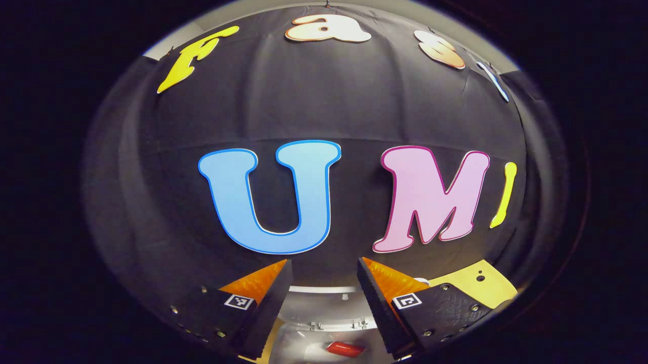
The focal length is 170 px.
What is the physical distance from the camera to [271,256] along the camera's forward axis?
38.6 cm

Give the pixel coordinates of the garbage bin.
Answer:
(324, 341)

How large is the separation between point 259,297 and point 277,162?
0.297 m

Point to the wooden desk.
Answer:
(481, 286)

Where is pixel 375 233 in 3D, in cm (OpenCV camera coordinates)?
(12.7, 14.2, 36.6)

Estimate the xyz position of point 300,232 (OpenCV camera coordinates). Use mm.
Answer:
(-55, 133, 360)

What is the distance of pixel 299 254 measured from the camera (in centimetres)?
38.3

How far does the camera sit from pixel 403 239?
0.368m

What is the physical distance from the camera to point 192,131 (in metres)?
0.310

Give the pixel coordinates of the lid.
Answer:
[324,299]

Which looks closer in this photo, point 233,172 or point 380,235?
point 233,172

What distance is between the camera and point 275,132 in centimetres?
32.1

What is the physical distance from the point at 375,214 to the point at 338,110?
0.273 metres

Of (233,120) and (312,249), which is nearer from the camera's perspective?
(233,120)

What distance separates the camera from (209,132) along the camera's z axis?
312 millimetres

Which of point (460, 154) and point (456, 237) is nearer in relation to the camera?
point (460, 154)

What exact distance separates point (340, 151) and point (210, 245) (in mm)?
514

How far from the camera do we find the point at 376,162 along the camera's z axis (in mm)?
328

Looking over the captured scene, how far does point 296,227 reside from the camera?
357mm

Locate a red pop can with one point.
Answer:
(345, 348)

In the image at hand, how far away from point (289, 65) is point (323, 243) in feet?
1.663
